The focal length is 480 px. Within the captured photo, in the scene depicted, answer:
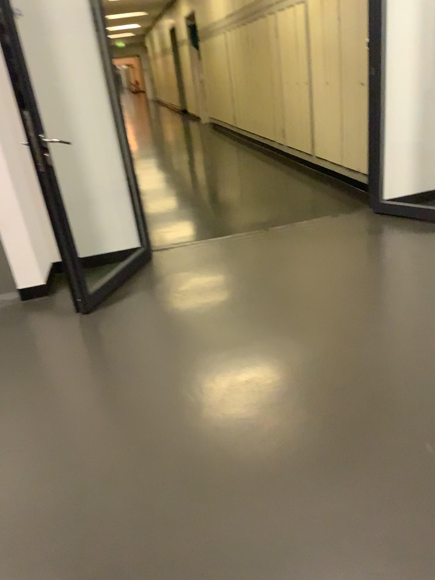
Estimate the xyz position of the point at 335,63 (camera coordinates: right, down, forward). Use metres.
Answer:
(1.08, -2.00, 4.36)

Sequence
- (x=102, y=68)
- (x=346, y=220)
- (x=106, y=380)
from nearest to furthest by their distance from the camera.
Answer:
1. (x=106, y=380)
2. (x=102, y=68)
3. (x=346, y=220)

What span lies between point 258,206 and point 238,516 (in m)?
3.20

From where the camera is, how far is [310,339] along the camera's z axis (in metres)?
2.45

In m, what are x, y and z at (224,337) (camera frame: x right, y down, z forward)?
(0.04, 0.29, 2.57)

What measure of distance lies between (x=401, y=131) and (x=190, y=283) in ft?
7.07

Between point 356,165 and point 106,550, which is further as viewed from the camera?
point 356,165

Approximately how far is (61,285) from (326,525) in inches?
99.1

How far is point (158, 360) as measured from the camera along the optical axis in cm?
245

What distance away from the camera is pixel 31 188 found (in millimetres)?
3184

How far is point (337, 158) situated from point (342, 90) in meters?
0.62

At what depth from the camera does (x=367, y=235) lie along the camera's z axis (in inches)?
147

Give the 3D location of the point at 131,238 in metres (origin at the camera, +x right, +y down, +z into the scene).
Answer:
(-0.67, -0.36, 3.77)

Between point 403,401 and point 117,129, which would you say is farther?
point 117,129

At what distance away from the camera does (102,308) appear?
10.2 ft

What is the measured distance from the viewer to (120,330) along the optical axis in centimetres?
279

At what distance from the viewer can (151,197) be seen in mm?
4977

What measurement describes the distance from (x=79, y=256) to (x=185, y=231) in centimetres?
104

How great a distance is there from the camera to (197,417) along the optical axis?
2.01 m

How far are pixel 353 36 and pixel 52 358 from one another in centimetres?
364

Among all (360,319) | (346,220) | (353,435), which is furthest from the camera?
(346,220)

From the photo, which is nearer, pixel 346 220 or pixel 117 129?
pixel 117 129

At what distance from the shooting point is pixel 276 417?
1950 mm
